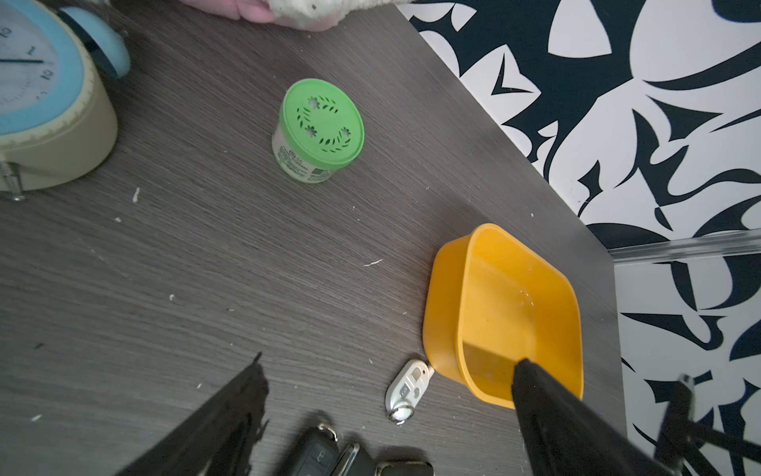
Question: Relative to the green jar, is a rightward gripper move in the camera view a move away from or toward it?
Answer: away from

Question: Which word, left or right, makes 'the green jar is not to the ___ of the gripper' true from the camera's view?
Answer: right

